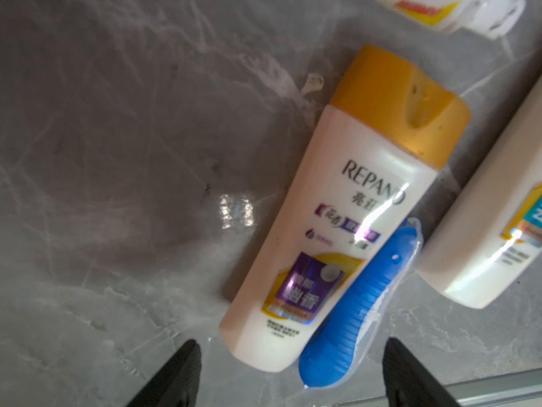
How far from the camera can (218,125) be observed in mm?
91

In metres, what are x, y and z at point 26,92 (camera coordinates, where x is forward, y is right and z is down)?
(0.086, -0.074, -0.032)

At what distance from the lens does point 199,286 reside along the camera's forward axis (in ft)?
0.403

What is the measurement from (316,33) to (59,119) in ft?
0.281

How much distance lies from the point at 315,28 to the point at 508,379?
10.46 inches

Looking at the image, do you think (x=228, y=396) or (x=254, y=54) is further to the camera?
(x=228, y=396)

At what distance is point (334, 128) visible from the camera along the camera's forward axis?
0.247ft

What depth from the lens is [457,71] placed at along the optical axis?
0.280 ft

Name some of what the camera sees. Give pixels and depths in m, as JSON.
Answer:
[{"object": "aluminium rail", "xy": [491, 399], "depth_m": 0.192}, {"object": "white bottle", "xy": [332, 220], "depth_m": 0.081}, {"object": "wrapped blue toothbrush", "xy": [351, 311], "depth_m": 0.119}]

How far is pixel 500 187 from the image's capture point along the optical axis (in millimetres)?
87

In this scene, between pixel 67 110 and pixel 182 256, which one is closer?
pixel 67 110

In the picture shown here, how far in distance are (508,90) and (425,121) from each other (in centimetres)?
5.3

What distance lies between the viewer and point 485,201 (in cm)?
9.2

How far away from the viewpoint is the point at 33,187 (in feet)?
0.326

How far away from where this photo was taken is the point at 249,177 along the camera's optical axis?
10.0 cm

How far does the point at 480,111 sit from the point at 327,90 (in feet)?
0.202

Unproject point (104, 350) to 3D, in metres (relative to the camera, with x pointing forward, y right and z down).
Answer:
(0.139, -0.084, 0.071)

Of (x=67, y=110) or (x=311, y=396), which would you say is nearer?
(x=67, y=110)
